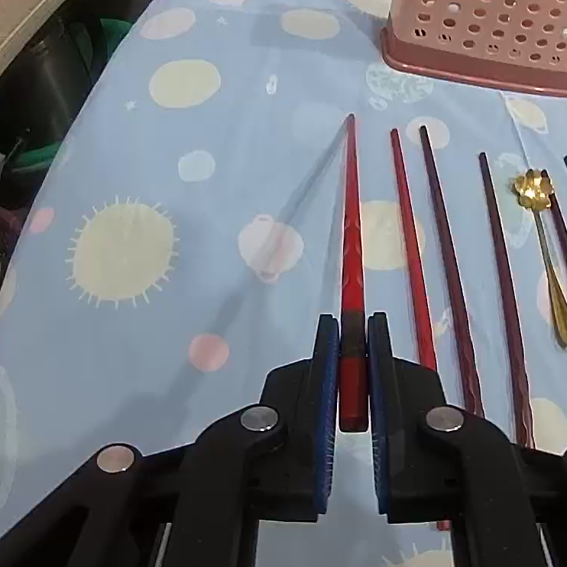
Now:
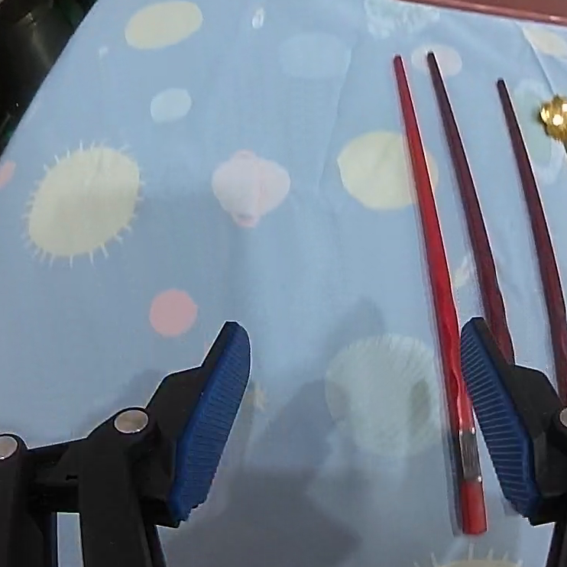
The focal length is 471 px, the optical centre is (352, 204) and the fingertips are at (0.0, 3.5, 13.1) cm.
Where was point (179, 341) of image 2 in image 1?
[214, 376]
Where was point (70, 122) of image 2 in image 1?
[104, 175]
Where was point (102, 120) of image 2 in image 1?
[133, 175]
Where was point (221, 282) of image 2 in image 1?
[246, 328]
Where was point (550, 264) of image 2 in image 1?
[513, 318]
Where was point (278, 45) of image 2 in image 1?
[289, 113]
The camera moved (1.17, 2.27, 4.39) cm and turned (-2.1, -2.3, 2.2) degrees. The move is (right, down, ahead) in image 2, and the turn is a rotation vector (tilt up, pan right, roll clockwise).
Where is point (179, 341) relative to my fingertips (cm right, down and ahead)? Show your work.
Same point in image 1: (214, 376)
Lens distortion: noticeable, but triangulation still works here
Corrected for the turn = (214, 376) rotated by (2.1, 2.3, -2.2) degrees = (242, 360)
Disparity in x = 242 − 179 = 63 px
Pixels from centre = 242 − 352 = -110 px
Depth = (focal length × move right − pixels from centre × move ahead) / disparity = (471 × 1.17 − (-110) × 4.39) / 63 = (551.07 − (-482.9)) / 63 = 1033.97 / 63 = 16.4 cm
Right of the camera ≈ -6.5 cm
Down from the camera ≈ 5.1 cm
From the fingertips = (right, down, depth) − fingertips = (-6.5, 5.1, 16.4) − (0.0, 3.5, 13.1) = (-6.5, 1.6, 3.3) cm
Would closing now pinch that exact spot? no
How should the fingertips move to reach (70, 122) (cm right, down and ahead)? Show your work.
Same point in image 1: (104, 175)
Lens distortion: too large to triangulate
Depth ≈ 22.3 cm
Right of the camera ≈ -15.5 cm
Down from the camera ≈ -4.5 cm
From the fingertips = (right, down, depth) − fingertips = (-15.5, -4.5, 22.3) − (0.0, 3.5, 13.1) = (-15.5, -8.0, 9.2) cm
Would closing now pinch that exact spot? no
